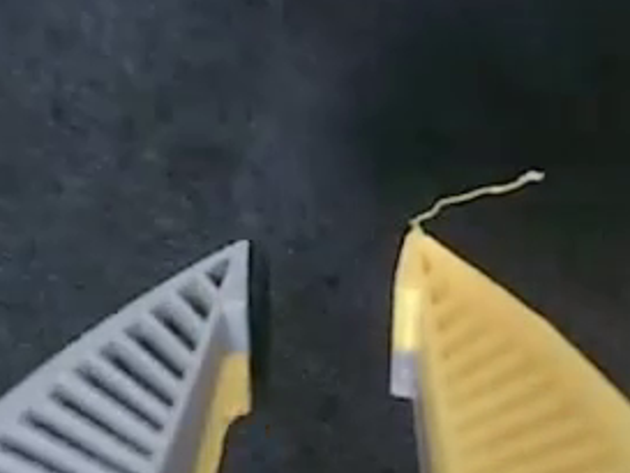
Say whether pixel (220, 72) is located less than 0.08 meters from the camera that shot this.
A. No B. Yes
A
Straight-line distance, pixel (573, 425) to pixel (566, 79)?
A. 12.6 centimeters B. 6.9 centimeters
B
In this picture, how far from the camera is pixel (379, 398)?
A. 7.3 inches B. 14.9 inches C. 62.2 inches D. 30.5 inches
A
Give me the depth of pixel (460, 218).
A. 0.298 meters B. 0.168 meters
B
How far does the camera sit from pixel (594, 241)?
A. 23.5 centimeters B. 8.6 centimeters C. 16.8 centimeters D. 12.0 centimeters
C
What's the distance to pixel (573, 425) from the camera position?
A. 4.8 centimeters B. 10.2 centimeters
B
